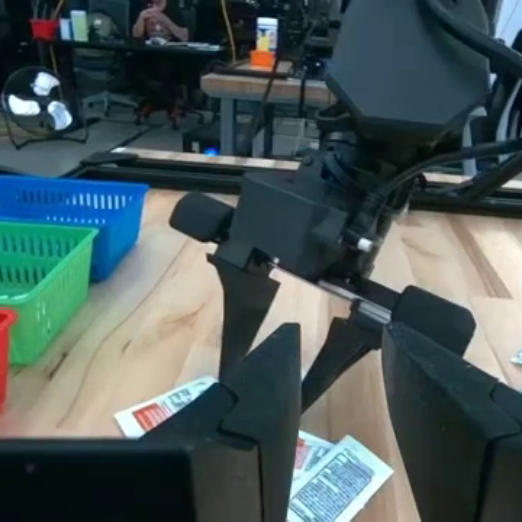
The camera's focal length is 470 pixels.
how far do the fingers have to go forward to get to the green bin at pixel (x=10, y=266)
Tell me briefly. -> Roughly 25.1 cm.
Is the green bin sitting left or right of the fingertips? Tell me briefly. -> From what I can see, left.
